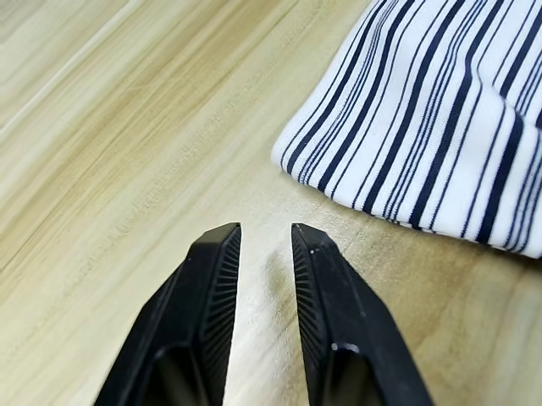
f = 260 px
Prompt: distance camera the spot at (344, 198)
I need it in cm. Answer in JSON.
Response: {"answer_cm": 12.4}

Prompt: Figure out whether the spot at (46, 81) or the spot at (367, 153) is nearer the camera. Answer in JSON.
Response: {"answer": "spot at (367, 153)"}

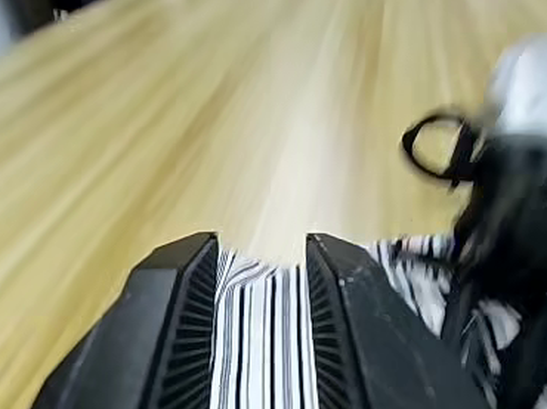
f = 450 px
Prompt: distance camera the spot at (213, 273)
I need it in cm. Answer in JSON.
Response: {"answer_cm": 9.0}

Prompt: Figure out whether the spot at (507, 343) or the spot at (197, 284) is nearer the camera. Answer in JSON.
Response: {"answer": "spot at (197, 284)"}

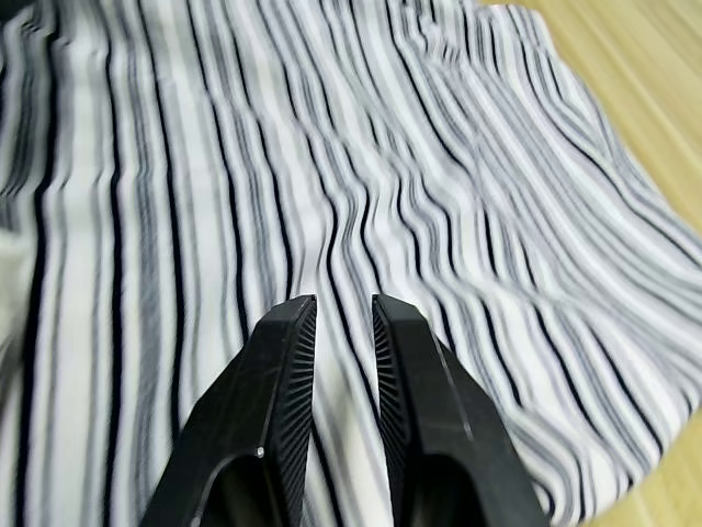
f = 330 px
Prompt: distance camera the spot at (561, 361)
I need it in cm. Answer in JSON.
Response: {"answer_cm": 16.1}

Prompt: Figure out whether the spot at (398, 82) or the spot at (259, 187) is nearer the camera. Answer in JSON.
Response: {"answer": "spot at (259, 187)"}

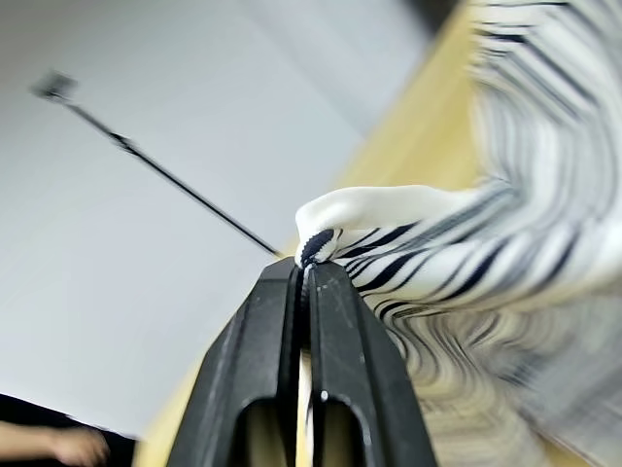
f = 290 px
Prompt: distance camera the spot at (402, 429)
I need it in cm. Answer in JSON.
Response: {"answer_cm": 4.9}

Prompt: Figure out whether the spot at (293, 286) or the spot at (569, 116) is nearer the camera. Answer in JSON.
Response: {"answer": "spot at (293, 286)"}

